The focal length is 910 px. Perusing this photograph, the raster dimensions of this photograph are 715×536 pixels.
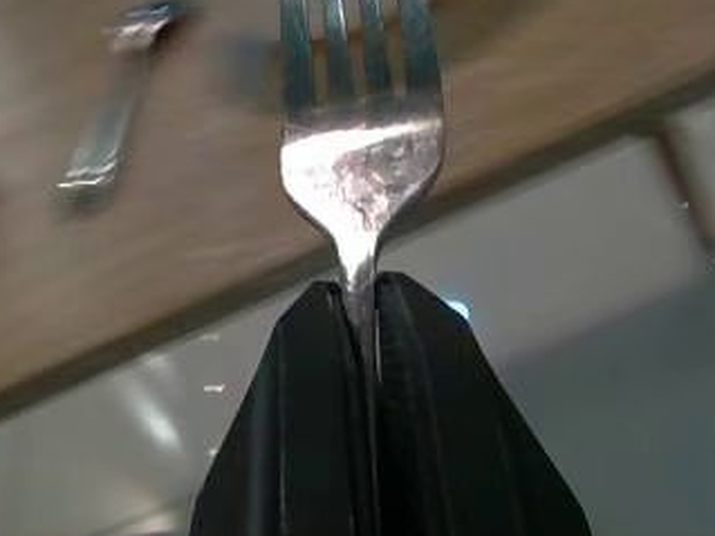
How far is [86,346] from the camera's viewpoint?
29.5 centimetres

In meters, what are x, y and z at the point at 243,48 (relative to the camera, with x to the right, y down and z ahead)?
(-0.052, -0.100, 0.412)

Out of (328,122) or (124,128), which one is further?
(124,128)

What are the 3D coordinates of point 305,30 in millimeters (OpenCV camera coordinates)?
(-8, -38, 146)

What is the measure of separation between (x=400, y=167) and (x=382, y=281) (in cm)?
2.6

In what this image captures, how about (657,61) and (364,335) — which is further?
(657,61)

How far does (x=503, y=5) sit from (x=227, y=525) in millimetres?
294

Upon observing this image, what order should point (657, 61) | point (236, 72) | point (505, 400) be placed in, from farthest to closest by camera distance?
1. point (236, 72)
2. point (657, 61)
3. point (505, 400)

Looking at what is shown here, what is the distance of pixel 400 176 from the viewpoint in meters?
0.122

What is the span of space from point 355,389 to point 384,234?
3.6cm

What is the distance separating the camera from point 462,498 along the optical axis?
7.3 centimetres

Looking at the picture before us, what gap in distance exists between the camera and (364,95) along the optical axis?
0.132m

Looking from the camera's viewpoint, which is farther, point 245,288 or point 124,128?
point 124,128

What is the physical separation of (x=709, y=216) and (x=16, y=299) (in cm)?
101.4

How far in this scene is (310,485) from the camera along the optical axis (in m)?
0.072

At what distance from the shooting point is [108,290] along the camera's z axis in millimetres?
317

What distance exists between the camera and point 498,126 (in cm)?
28.3

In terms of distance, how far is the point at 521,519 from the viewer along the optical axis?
0.072 m

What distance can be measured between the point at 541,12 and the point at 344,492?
0.915ft

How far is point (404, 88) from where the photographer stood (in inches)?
5.21

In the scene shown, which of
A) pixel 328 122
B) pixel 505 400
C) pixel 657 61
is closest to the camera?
pixel 505 400

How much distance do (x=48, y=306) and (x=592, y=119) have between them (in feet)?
0.639

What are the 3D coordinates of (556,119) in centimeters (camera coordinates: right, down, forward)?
(5.7, -4.3, 27.3)
